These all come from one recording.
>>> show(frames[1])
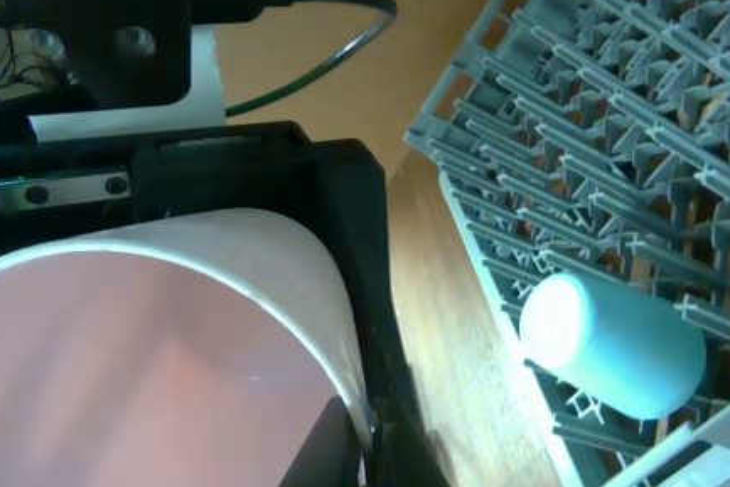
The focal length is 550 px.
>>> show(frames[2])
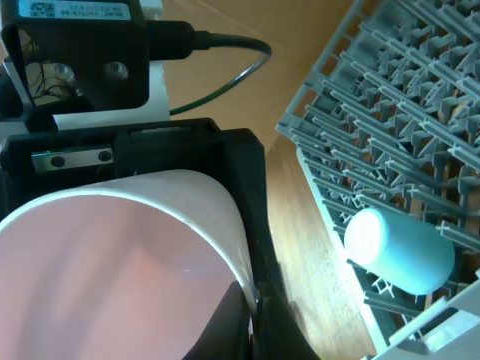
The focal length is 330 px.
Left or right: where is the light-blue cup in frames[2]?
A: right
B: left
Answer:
A
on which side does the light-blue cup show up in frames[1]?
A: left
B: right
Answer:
B
